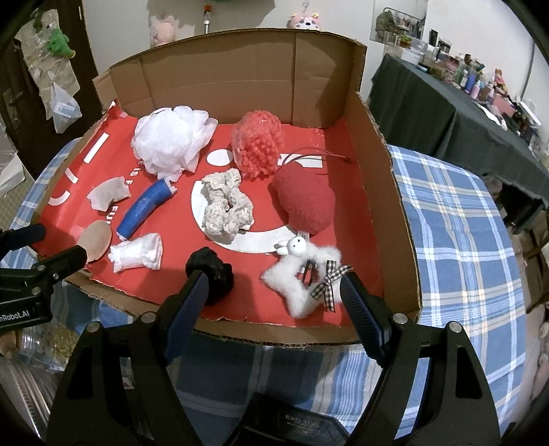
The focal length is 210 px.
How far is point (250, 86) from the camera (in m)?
0.23
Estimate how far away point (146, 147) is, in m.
0.18
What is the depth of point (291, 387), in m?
0.11
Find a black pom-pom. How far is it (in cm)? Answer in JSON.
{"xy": [205, 259], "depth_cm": 13.9}
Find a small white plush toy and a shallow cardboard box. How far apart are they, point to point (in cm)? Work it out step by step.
Small white plush toy: at (296, 249), depth: about 15.4 cm
Shallow cardboard box: at (304, 76), depth: about 21.4 cm
Offset across the image: about 19.7 cm
Depth offset = 21.4 - 15.4 = 6.0 cm
Straight-line distance = sqrt(offset across the image^2 + depth offset^2) = sqrt(19.7^2 + 6.0^2) = 20.6 cm
